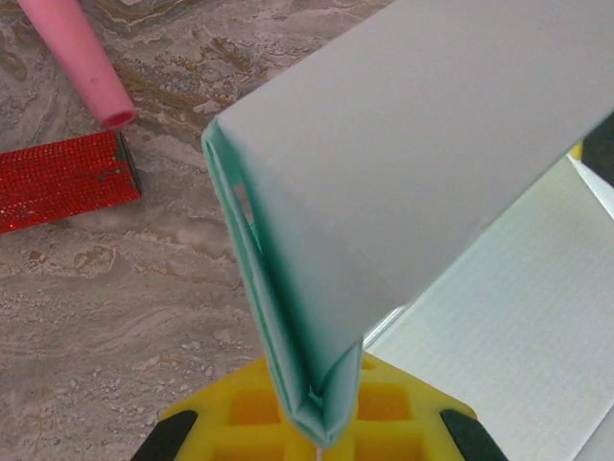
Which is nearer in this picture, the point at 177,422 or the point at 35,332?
the point at 177,422

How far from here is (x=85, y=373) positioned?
0.202 metres

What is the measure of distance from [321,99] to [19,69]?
238 millimetres

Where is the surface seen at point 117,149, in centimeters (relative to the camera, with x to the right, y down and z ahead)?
(-9.8, -4.1, 18.8)

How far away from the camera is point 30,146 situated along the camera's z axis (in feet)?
0.703

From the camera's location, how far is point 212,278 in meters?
0.225

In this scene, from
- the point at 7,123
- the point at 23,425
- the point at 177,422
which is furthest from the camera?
the point at 7,123

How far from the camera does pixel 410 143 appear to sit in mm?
66

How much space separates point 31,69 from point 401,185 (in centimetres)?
25.6

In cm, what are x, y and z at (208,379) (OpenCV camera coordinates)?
(-5.9, 8.6, 21.6)

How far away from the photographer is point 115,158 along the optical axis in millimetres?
187

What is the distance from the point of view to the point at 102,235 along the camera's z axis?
0.706ft

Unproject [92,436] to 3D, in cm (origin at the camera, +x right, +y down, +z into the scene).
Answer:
(-11.7, 10.9, 19.8)

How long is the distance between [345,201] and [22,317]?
217 mm

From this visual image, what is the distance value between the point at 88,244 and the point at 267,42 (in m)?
0.174

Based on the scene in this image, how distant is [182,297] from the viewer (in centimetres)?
22.0

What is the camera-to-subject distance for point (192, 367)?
0.215 m

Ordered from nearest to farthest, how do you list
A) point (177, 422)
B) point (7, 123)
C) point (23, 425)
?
point (177, 422)
point (23, 425)
point (7, 123)

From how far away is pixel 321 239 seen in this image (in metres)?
0.062

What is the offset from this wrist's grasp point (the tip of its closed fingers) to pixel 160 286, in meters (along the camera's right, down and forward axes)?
(-0.089, -0.003, 0.125)

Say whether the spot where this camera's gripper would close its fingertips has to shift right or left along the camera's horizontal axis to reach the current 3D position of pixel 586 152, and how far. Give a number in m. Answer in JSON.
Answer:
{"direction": "right", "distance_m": 0.103}

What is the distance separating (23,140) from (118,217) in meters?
0.069

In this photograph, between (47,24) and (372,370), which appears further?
(47,24)

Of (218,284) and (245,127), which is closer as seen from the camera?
(245,127)

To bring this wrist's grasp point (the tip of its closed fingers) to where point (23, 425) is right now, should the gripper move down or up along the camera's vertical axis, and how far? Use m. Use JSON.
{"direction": "down", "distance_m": 0.065}

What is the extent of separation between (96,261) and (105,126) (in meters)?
0.078

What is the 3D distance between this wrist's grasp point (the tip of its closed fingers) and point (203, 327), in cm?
14.4
